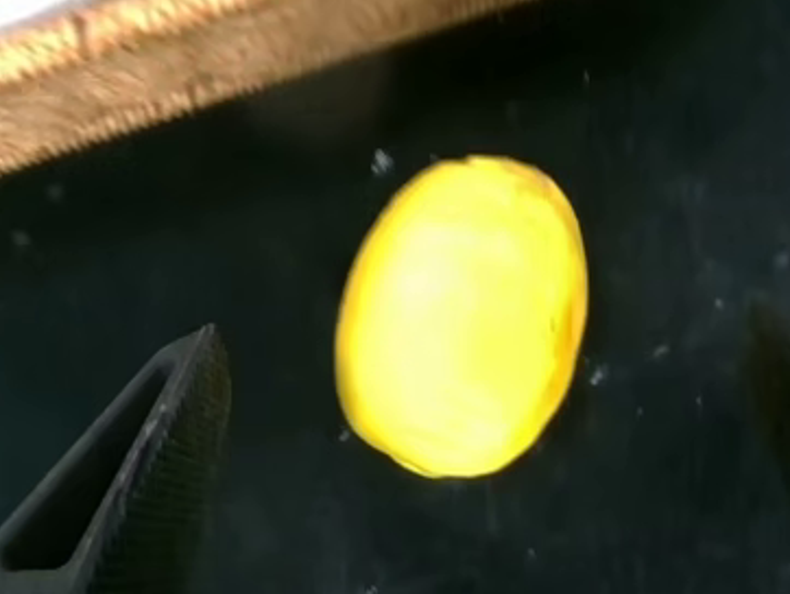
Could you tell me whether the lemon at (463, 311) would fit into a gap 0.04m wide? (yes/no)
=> no
